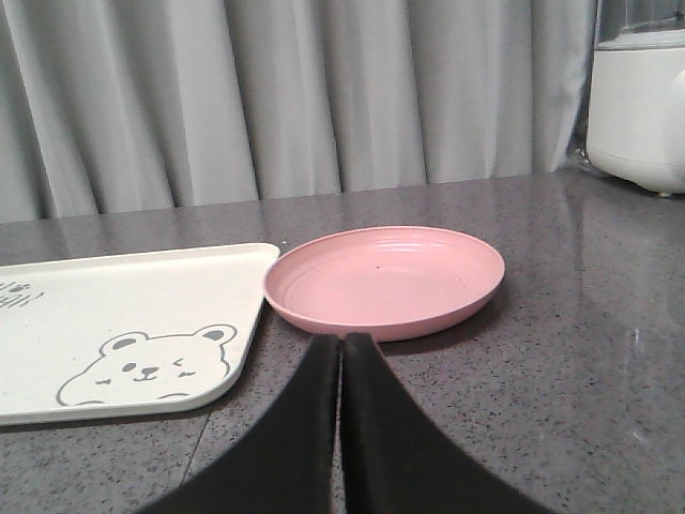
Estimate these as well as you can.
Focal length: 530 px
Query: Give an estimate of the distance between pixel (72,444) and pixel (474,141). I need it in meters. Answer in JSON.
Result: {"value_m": 0.651}
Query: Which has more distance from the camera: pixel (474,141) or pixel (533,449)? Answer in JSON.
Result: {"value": "pixel (474,141)"}
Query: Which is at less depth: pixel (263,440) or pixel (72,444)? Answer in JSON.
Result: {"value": "pixel (263,440)"}
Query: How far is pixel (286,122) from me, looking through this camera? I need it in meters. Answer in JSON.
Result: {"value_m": 0.787}
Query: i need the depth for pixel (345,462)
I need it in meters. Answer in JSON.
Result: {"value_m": 0.105}
